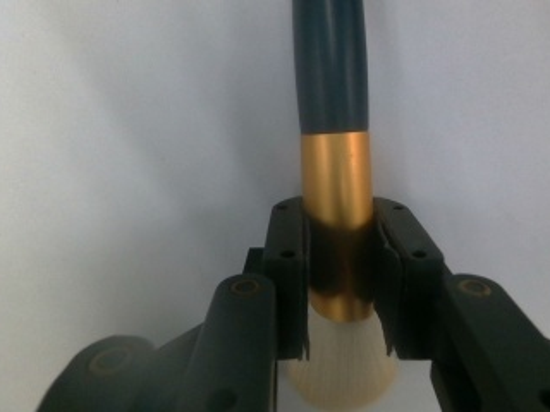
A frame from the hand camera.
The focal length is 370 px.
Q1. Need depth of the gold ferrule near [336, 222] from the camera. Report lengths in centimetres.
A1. 7.5 centimetres

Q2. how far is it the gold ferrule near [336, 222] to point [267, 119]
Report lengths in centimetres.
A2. 4.0 centimetres

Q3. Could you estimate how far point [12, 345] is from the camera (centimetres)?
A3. 13.0 centimetres

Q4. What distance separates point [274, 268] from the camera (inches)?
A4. 2.7 inches

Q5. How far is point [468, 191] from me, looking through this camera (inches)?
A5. 4.0 inches

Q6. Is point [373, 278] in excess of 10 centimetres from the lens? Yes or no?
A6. no

